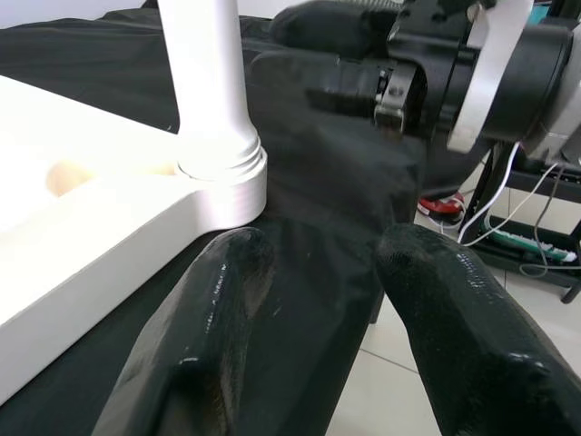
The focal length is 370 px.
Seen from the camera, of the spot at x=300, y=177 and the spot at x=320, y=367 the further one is the spot at x=300, y=177.
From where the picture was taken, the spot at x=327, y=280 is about 21.1cm away.
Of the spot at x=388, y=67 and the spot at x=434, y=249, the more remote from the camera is the spot at x=388, y=67.
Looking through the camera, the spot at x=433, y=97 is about 14.9cm away.
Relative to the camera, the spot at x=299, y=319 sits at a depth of 19.2cm.
